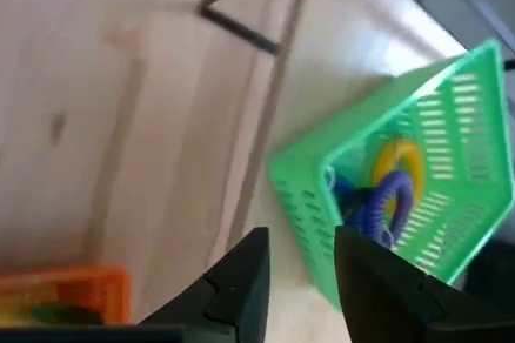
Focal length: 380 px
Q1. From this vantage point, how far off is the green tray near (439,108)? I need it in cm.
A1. The camera is separated from the green tray by 26.2 cm.

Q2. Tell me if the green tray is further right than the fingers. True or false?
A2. True

